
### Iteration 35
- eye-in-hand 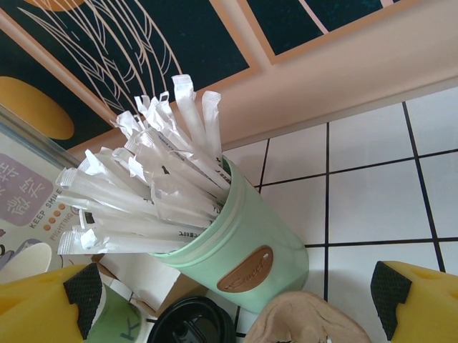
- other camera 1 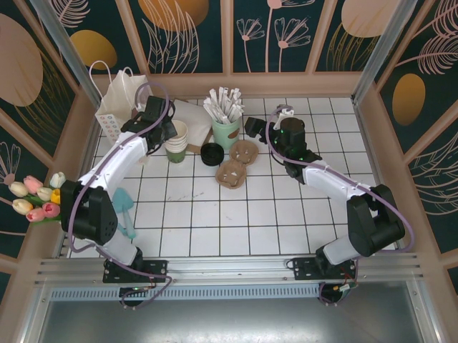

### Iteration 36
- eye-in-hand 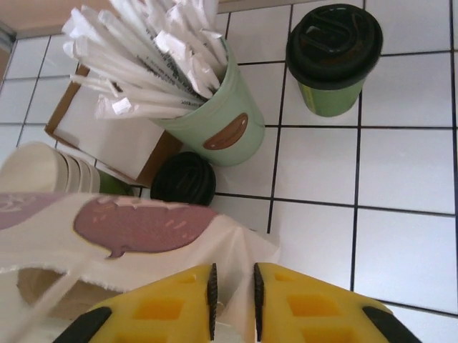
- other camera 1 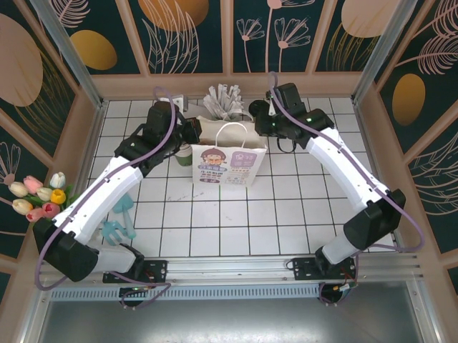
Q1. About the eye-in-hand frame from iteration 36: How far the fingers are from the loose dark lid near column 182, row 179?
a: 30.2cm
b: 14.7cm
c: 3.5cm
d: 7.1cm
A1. a: 30.2cm

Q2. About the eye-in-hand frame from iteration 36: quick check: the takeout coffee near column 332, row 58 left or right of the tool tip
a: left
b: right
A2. b: right

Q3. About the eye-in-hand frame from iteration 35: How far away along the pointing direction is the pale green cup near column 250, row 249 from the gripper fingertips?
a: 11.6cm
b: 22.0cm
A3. a: 11.6cm

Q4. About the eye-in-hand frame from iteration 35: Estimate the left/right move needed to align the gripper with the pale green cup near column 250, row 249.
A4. 1.6cm right.

